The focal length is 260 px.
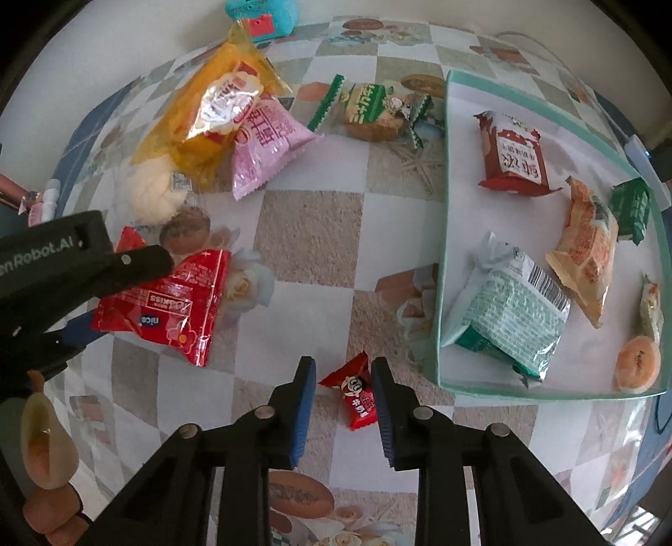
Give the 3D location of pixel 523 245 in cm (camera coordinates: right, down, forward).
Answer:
(11.6, -3.2, 13.2)

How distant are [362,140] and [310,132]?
0.041m

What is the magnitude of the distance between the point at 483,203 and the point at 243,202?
0.156m

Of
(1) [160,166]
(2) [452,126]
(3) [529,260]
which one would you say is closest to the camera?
(3) [529,260]

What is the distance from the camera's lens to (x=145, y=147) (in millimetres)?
92

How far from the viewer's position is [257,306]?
144 mm

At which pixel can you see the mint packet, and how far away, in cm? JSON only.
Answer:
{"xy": [507, 310], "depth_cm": 10.2}

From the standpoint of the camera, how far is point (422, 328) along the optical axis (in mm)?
134

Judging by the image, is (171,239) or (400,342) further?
(171,239)

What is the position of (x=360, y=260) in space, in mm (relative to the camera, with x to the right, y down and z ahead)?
(11, -20, 143)

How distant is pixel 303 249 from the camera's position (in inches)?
5.78

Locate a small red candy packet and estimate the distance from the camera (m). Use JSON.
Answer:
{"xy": [357, 394], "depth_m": 0.125}

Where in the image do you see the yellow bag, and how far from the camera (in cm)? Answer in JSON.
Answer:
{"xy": [201, 118], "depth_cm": 9.6}

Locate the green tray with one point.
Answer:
(441, 252)

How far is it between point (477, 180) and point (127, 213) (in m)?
0.290

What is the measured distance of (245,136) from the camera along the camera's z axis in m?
0.127

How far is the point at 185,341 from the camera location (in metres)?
0.127

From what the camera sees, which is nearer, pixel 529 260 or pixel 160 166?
pixel 529 260

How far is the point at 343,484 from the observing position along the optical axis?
0.406 ft

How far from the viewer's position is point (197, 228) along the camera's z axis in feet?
0.516

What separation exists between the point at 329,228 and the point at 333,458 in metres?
0.134
